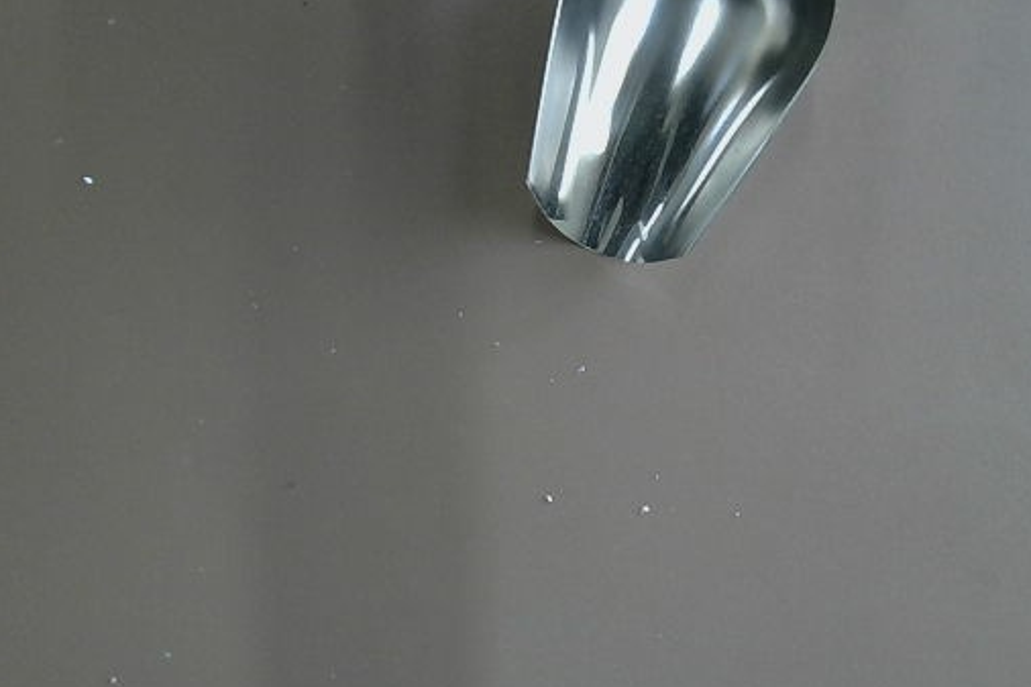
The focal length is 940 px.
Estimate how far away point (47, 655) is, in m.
0.39
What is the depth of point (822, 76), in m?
0.38
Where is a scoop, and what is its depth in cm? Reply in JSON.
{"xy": [693, 17], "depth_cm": 35.1}
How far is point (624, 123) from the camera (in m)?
0.36
